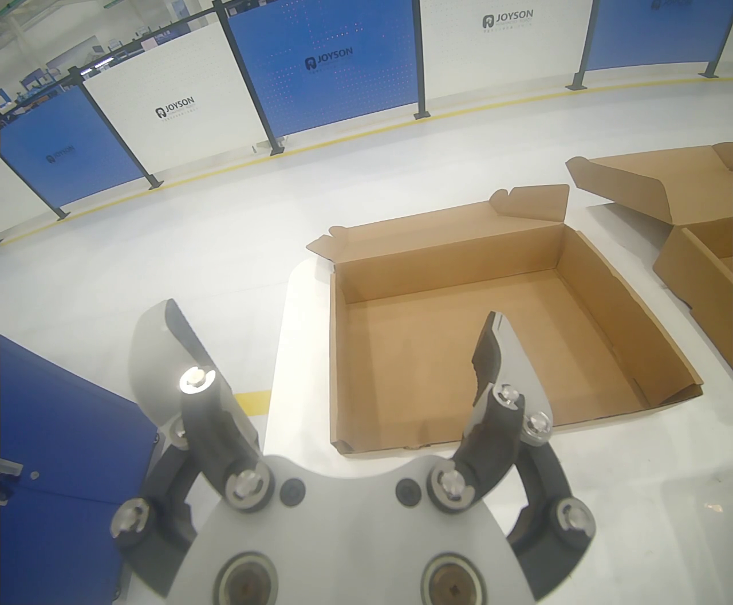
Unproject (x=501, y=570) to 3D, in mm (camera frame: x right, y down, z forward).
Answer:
(27, 50, 47)

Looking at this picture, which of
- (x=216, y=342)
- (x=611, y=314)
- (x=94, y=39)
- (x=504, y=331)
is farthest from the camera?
(x=94, y=39)

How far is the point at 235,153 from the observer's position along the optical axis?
3.14 m

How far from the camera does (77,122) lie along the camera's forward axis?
262.5cm

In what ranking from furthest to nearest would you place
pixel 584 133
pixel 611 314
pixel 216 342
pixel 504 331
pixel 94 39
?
pixel 94 39
pixel 584 133
pixel 216 342
pixel 611 314
pixel 504 331

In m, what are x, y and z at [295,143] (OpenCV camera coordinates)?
(-0.674, -1.783, 3.050)

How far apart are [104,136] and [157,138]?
0.56 metres

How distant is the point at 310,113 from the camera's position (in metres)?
2.78

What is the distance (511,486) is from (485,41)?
335.7cm

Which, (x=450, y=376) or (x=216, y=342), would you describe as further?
(x=216, y=342)

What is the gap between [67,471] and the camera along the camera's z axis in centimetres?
74.1

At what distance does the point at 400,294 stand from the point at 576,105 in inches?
130.50

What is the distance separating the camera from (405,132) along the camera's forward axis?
106.10 inches

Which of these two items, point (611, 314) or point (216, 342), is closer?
point (611, 314)

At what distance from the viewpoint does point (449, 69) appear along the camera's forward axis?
2467 mm

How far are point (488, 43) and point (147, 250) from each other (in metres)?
3.51

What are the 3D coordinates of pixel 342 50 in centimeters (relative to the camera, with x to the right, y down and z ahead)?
(-11.9, -221.8, 231.8)

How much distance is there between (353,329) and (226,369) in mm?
1191

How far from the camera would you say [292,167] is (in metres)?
2.75

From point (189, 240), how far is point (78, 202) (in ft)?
9.43

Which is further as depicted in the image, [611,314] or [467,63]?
[467,63]

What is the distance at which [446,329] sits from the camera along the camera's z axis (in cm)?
35.6

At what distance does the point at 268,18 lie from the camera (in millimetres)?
2102
